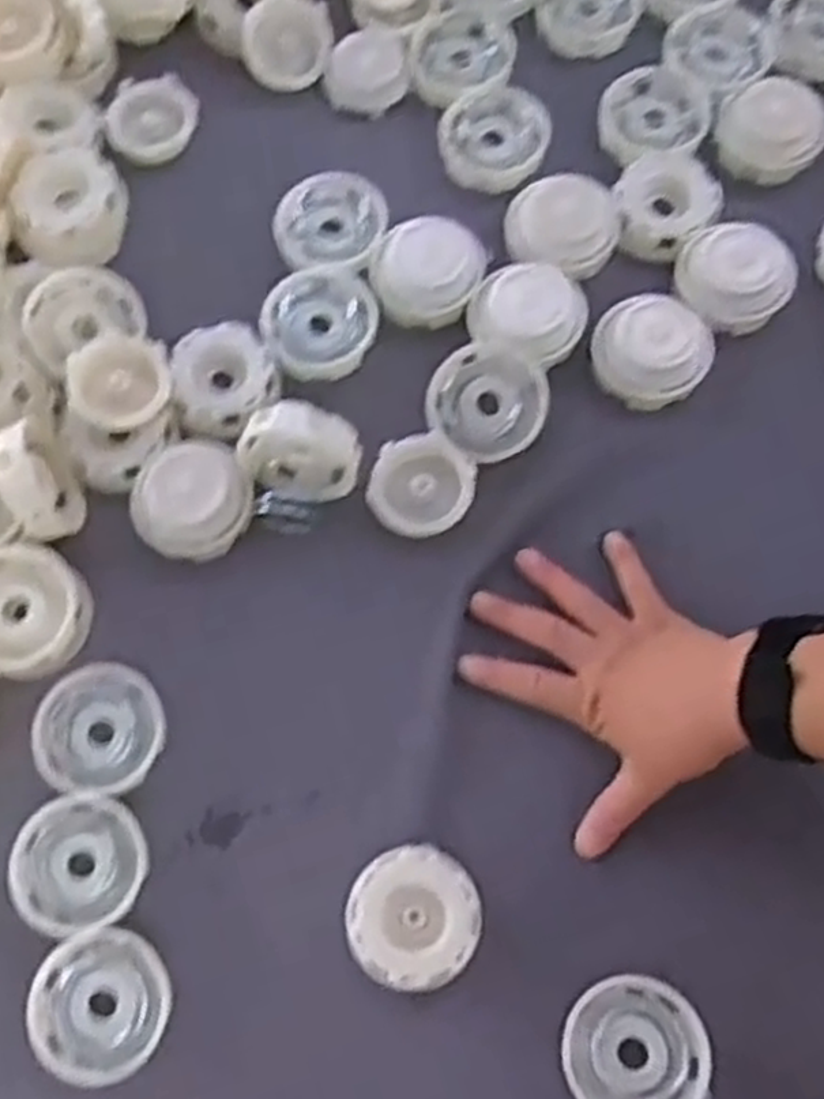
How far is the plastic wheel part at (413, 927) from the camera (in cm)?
48.6
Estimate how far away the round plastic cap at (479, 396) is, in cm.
54.9
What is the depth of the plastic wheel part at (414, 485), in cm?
54.4
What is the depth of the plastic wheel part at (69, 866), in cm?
50.0
